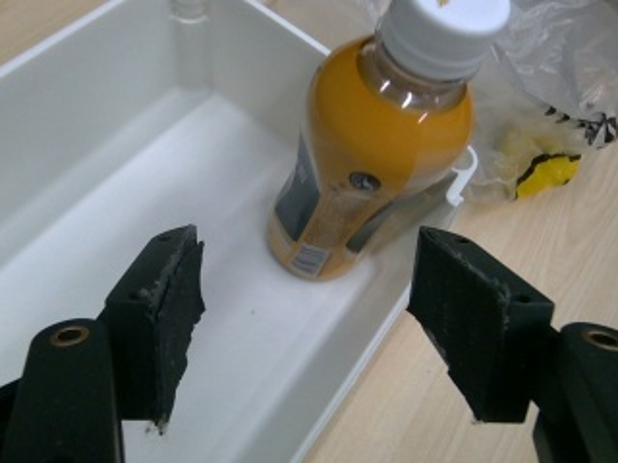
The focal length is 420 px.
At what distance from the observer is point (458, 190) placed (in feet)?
0.645

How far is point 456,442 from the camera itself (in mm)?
232

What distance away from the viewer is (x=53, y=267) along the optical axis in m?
0.220

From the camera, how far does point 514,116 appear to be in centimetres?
24.4

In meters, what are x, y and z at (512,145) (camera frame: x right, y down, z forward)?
(0.124, -0.053, 0.268)

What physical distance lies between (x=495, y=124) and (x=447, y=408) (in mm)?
163

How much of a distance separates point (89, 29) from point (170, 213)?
0.104m

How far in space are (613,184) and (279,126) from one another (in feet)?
0.829

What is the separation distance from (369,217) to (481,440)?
0.491ft

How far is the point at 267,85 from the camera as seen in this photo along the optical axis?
254 mm

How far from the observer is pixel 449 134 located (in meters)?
0.137

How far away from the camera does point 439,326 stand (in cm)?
9.3

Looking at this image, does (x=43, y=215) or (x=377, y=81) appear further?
(x=43, y=215)

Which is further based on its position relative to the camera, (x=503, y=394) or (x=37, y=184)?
(x=37, y=184)

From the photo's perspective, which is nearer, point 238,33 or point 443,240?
point 443,240

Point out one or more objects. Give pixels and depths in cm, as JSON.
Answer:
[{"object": "bottle", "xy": [373, 145], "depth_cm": 13.5}]

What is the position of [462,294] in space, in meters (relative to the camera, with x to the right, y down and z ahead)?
(0.030, 0.012, 0.085)

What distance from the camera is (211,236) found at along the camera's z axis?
0.805 feet
